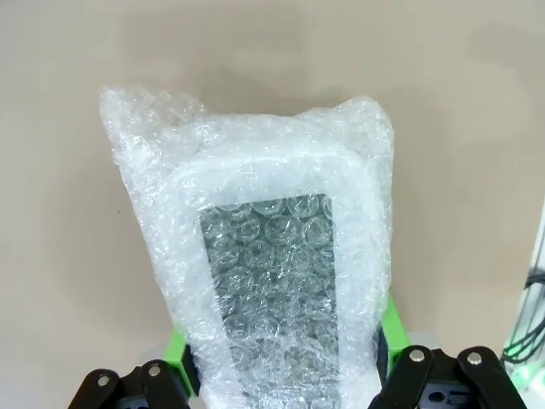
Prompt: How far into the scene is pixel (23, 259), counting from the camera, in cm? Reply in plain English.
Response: Pixel (23, 259) has a depth from the camera of 16.0 cm.

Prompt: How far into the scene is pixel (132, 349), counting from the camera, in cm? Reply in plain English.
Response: From where the picture was taken, pixel (132, 349) is about 18.5 cm away.

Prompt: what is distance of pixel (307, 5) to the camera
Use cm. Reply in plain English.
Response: The range from the camera to pixel (307, 5) is 14.0 cm.

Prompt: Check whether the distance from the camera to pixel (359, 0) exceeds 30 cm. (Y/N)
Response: N

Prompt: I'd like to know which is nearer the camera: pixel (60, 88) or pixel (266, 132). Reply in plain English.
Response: Of pixel (60, 88) and pixel (266, 132), nearest the camera position is pixel (266, 132).

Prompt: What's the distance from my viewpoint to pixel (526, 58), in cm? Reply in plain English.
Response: Along the camera's viewing axis, pixel (526, 58) is 15.7 cm out.

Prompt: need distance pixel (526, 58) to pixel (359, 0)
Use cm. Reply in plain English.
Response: Pixel (526, 58) and pixel (359, 0) are 10.6 cm apart.

